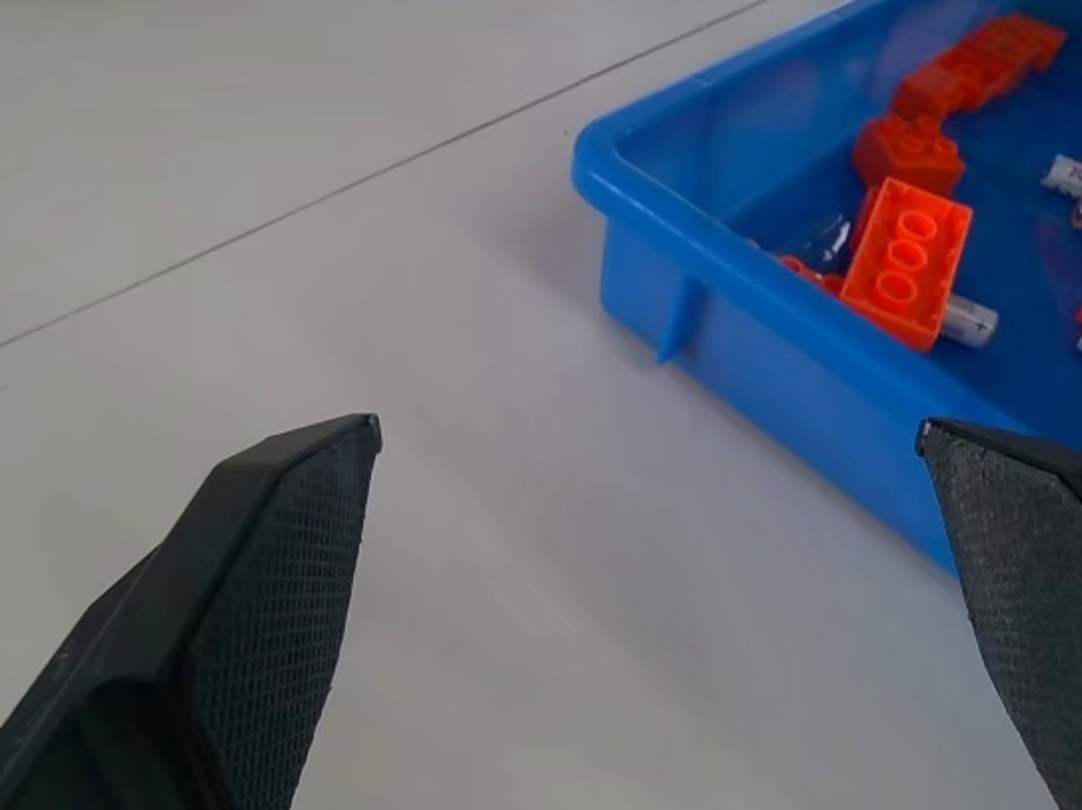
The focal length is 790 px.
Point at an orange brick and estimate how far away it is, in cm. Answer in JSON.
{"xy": [905, 264], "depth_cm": 25.2}
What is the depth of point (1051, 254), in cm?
29.7
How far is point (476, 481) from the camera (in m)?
0.21
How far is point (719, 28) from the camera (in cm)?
38.5
